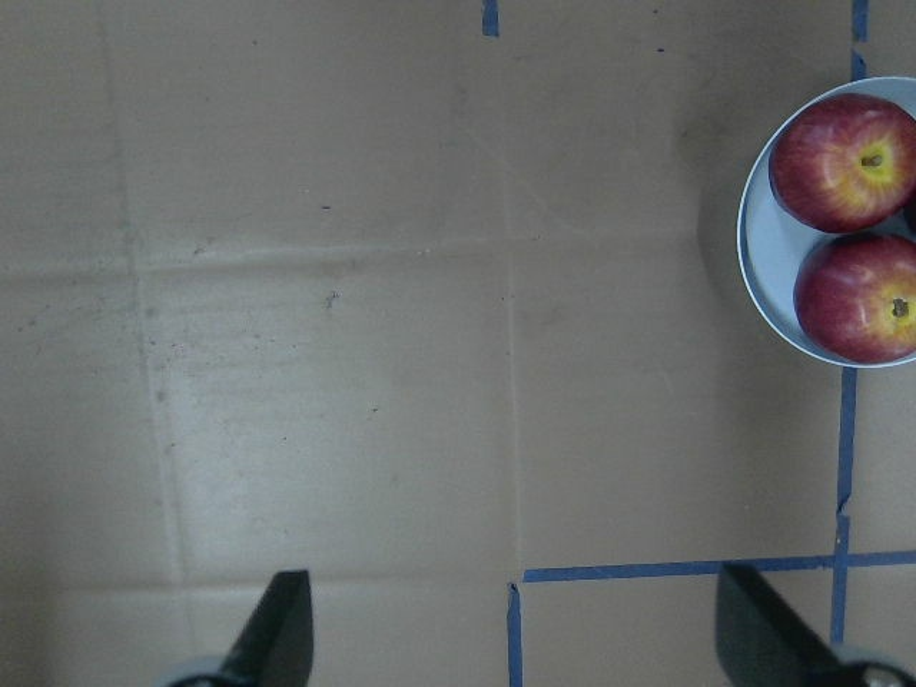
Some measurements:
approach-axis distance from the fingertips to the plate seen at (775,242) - 29.0cm
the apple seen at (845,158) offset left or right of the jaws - 19.9cm to the right
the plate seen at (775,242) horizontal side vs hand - Right
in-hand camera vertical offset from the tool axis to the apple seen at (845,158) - 13.9cm up
